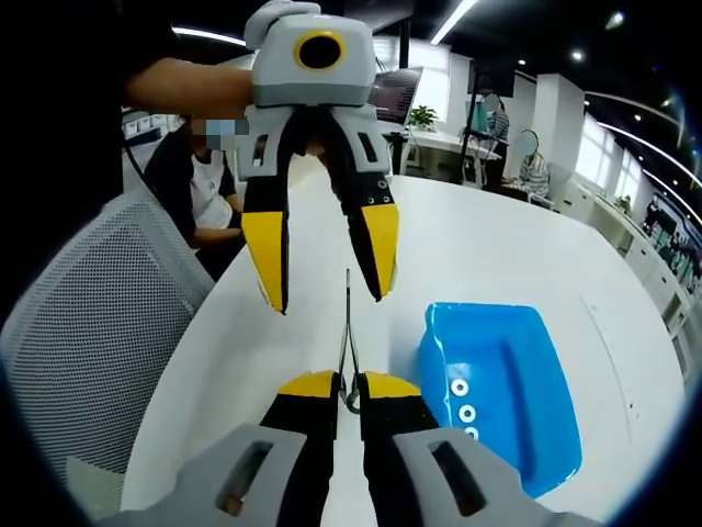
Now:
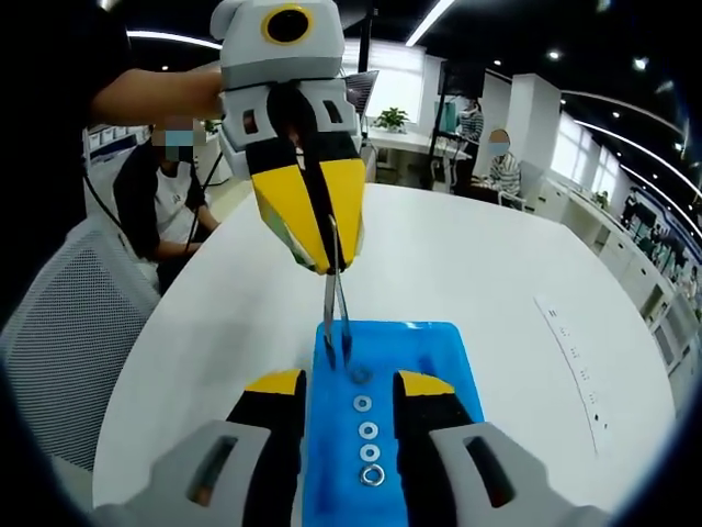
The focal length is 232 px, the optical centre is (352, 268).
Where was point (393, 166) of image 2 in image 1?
[422, 164]
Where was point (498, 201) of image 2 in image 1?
[527, 202]
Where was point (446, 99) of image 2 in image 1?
[478, 98]
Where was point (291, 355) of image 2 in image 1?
[378, 341]
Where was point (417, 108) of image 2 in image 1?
[444, 106]
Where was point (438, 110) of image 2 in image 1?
[469, 109]
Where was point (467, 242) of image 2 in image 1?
[517, 238]
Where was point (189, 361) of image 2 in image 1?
[257, 351]
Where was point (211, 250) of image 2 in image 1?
hidden
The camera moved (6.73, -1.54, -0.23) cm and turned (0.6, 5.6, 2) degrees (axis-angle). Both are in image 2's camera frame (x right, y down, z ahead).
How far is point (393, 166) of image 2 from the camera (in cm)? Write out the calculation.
In image 1: (422, 164)
Lens distortion: too large to triangulate
Depth by eye ~ 295.1 cm
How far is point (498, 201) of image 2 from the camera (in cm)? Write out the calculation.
In image 1: (527, 202)
Lens distortion: too large to triangulate
Depth by eye ~ 163.2 cm
